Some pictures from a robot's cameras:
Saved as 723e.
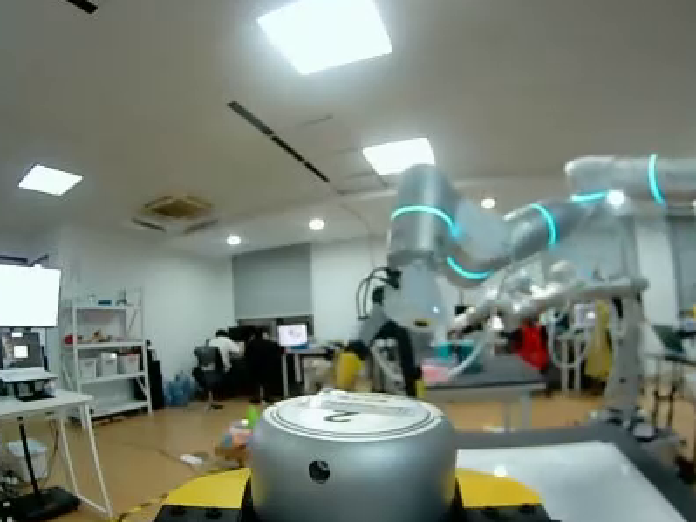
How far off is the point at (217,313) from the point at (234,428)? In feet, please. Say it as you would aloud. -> Eleven feet
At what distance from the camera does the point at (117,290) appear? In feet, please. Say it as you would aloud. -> Fourteen feet
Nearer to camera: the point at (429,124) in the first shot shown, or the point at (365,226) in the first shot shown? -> The point at (429,124) in the first shot shown
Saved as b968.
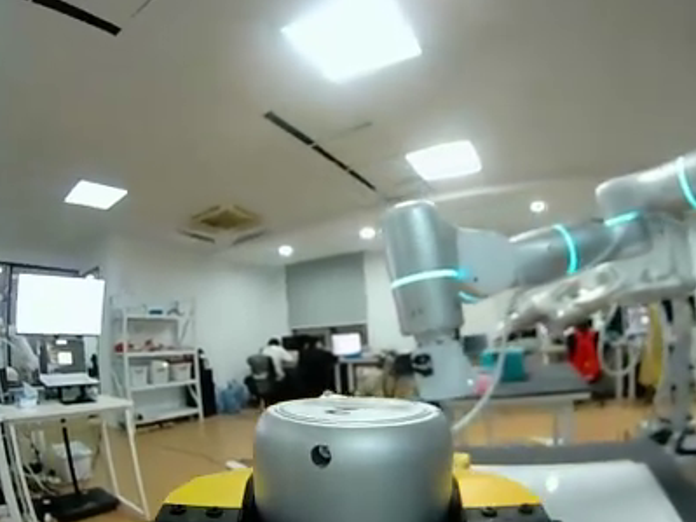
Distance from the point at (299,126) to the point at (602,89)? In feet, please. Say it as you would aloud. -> Eight feet
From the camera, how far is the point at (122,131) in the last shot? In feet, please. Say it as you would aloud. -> Eight feet
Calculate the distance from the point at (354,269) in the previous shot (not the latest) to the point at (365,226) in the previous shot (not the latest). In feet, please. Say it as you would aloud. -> Two feet
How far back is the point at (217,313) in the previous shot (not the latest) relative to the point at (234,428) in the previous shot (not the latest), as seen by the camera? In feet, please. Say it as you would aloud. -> Eleven feet
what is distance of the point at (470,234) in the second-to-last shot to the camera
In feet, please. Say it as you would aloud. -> Two feet
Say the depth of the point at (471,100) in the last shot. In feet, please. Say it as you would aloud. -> Eight feet
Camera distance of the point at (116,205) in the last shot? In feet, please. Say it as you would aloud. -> Twelve feet
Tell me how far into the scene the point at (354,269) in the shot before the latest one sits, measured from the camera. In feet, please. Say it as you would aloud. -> Eighteen feet
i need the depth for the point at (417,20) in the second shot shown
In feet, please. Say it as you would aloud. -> Six feet
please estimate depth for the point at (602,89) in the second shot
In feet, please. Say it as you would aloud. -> Seven feet
